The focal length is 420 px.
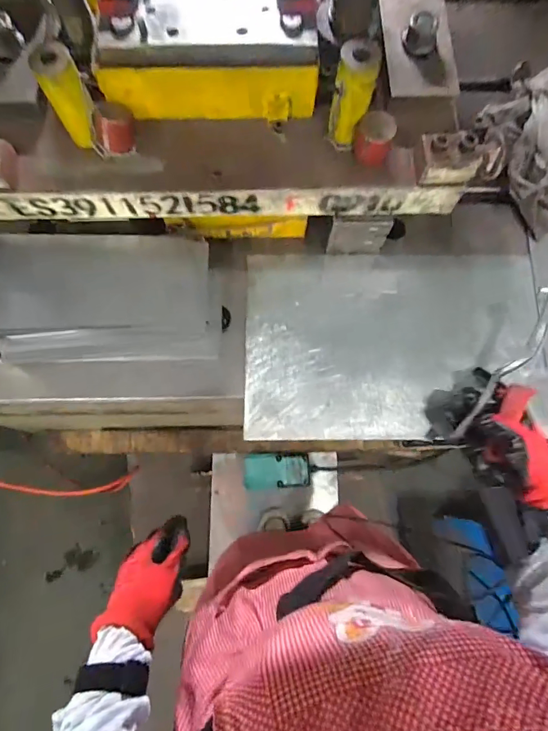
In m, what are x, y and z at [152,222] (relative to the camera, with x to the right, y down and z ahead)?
(-0.163, -0.191, 0.567)

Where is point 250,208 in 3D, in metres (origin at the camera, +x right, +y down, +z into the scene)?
(-0.028, -0.188, 0.510)

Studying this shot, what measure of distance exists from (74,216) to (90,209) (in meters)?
0.032

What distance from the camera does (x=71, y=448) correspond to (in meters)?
1.343

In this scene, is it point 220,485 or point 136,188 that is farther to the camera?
point 220,485

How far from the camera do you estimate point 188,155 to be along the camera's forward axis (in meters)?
0.513

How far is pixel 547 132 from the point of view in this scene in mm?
598

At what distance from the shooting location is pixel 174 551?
0.471 metres

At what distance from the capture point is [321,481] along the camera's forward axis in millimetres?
1338

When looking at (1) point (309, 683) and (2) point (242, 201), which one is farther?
(2) point (242, 201)

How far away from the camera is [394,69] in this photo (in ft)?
1.653

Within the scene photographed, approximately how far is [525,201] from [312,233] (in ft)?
1.003

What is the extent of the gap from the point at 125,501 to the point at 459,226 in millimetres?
1440

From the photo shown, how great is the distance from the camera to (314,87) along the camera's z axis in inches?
18.62

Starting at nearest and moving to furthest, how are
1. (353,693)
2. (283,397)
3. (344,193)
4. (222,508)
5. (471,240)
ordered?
(353,693) < (344,193) < (283,397) < (471,240) < (222,508)

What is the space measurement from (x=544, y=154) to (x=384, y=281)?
28.2 centimetres

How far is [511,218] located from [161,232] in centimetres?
50.0

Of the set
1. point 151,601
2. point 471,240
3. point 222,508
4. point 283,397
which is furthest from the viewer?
point 222,508

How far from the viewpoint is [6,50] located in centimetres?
50.0

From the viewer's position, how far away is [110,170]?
1.662ft

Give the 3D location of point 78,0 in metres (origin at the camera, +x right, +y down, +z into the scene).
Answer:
(-0.203, -0.379, 0.441)

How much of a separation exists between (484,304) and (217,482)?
1.003 m

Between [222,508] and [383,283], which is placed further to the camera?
[222,508]
